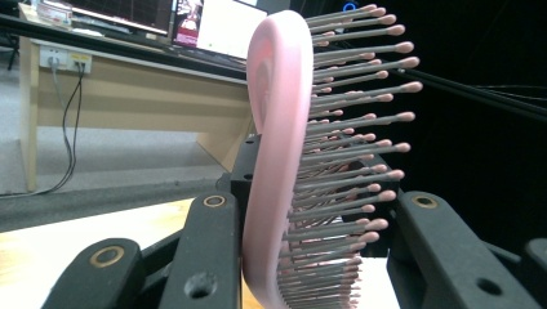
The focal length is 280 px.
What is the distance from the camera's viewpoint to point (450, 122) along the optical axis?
107.5 cm

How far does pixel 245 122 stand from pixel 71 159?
1.036 m

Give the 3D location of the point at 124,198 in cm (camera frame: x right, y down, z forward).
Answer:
(-79.4, 23.7, 148.7)

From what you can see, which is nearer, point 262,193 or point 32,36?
point 262,193

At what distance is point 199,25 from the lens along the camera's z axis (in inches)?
69.34

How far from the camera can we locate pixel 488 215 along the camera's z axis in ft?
3.353

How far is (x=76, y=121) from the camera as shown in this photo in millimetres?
1301

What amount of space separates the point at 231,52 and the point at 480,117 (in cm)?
154.5

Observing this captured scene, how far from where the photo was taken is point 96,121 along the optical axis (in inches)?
53.49

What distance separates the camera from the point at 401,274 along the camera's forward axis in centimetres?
7.8

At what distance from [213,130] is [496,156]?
1.467 meters

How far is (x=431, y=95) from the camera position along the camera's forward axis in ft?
3.638

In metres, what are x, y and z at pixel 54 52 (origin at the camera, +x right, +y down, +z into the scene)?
(-0.889, -0.418, 1.129)

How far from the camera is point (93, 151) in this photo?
178.4 centimetres

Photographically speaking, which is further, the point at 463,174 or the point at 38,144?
the point at 38,144

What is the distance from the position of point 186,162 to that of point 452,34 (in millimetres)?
1707

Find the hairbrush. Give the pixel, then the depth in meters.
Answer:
(278, 160), 0.067 meters

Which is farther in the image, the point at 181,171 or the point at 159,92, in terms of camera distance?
the point at 181,171
